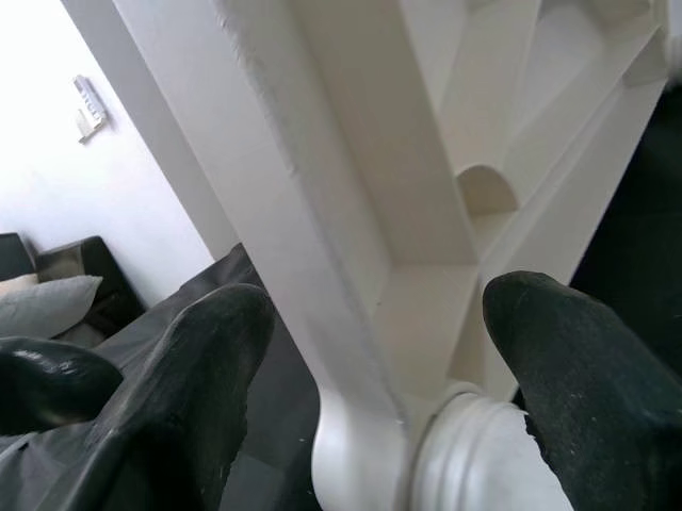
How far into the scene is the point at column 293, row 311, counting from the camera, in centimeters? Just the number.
11.4

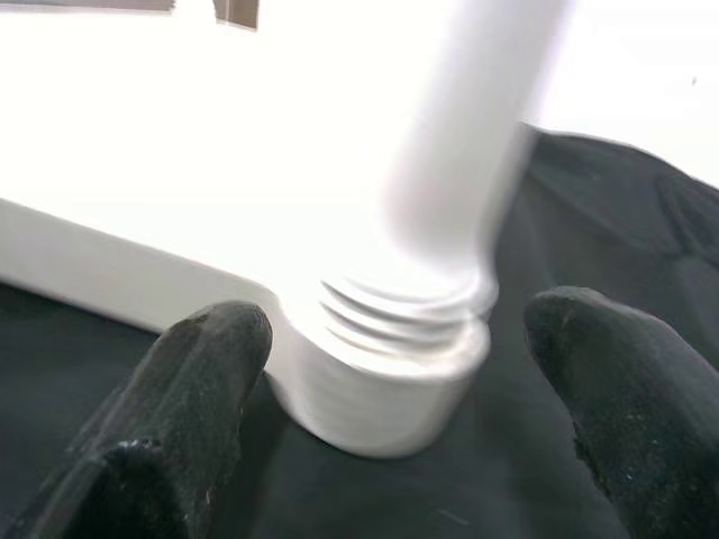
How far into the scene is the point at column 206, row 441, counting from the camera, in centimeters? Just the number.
6.7

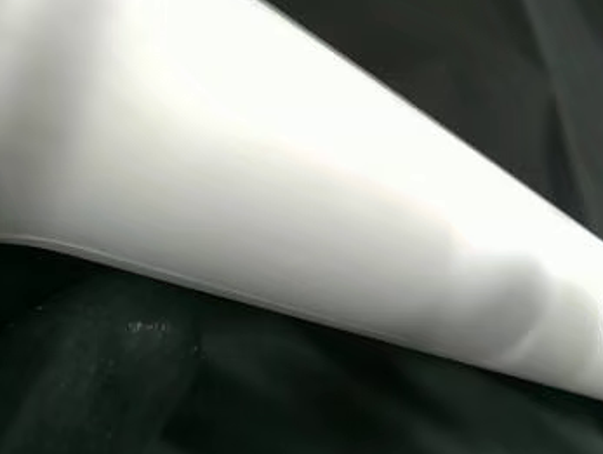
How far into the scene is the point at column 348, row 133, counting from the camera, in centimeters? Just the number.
9.1

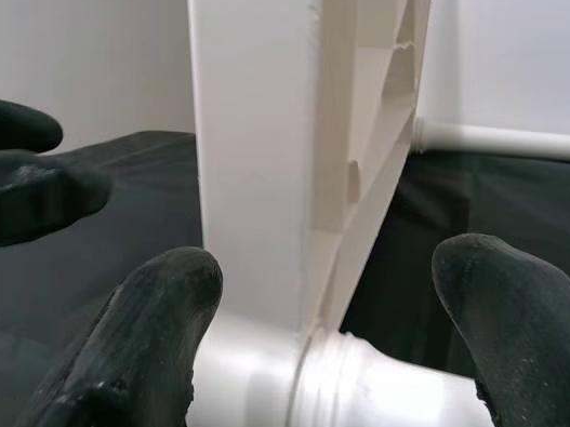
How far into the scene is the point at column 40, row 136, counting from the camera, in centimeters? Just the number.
20.0

